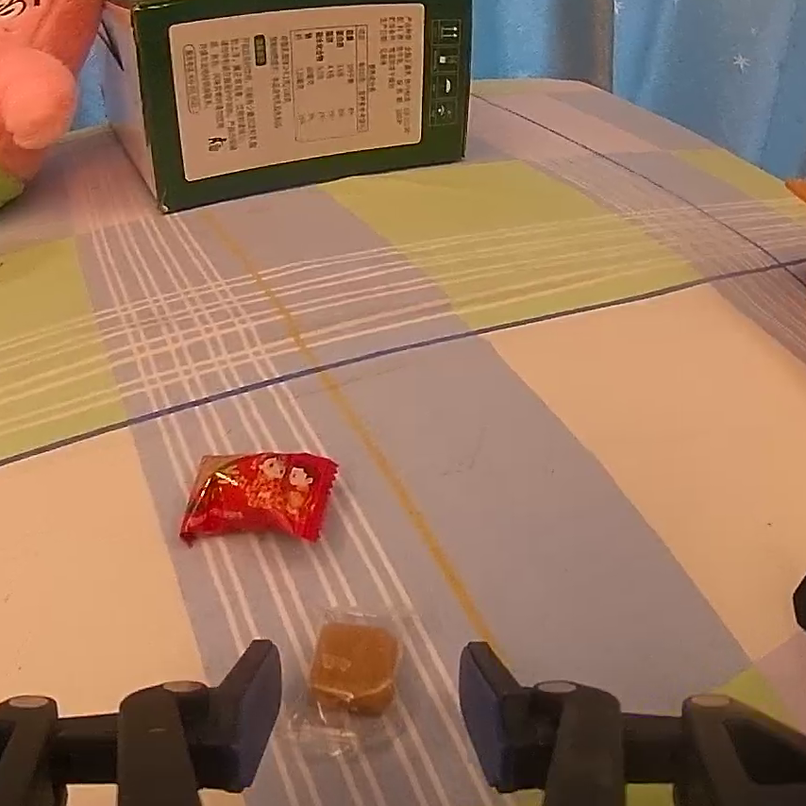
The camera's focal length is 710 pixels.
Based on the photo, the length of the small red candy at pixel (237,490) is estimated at 1.6 inches.
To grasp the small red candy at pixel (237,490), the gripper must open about 0.9 inches.
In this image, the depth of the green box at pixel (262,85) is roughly 13.5 inches.
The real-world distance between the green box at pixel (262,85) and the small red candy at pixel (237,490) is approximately 10.3 inches.
